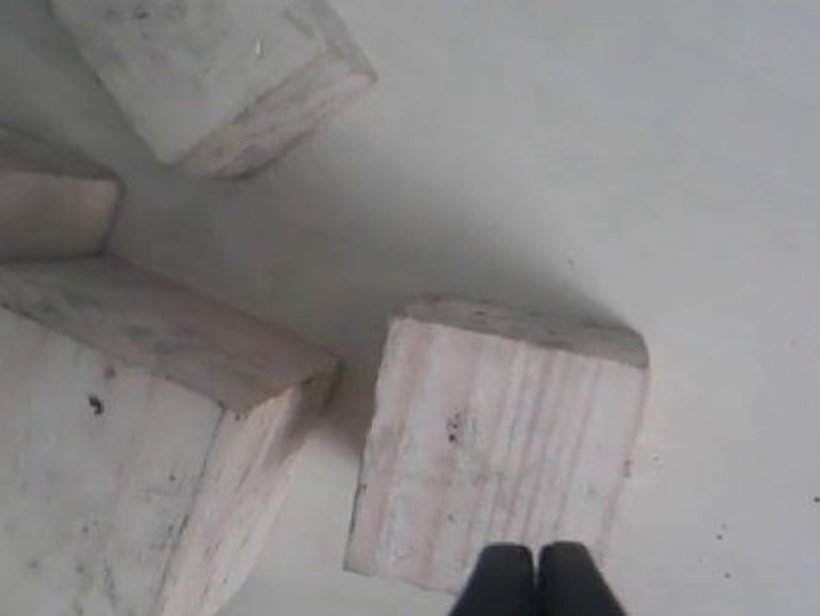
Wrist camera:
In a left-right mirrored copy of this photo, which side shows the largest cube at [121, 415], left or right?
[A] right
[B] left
A
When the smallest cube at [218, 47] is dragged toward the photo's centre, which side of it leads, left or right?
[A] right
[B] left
A
